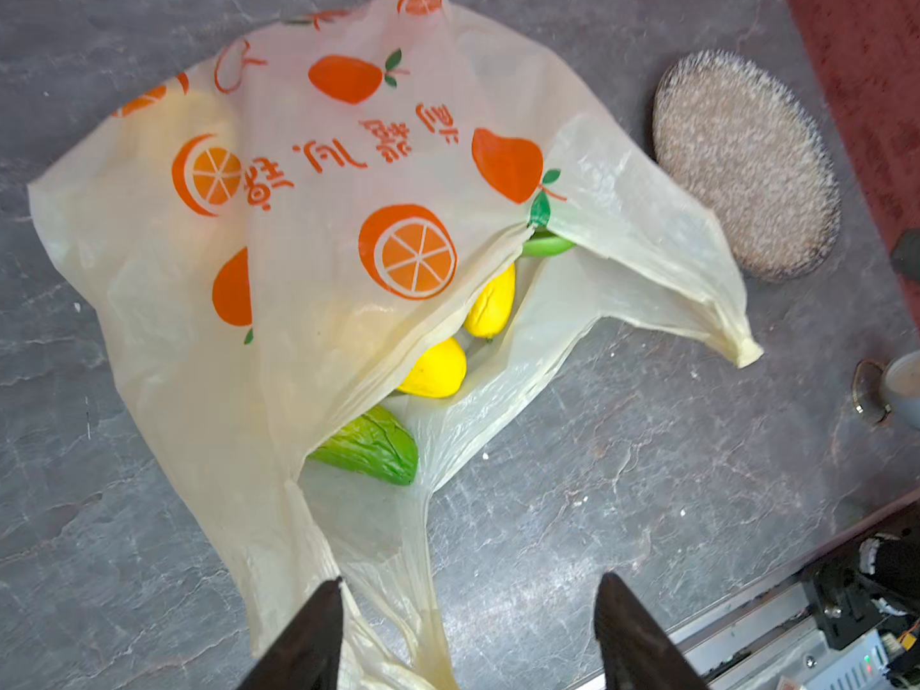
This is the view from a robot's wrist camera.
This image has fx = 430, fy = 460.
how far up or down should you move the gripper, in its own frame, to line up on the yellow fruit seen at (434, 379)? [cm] down 6.2 centimeters
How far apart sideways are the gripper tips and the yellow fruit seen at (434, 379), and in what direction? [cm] left 2.4 centimeters
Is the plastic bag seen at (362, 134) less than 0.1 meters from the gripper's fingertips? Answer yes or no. no
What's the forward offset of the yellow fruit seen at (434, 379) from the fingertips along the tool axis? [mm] 197 millimeters
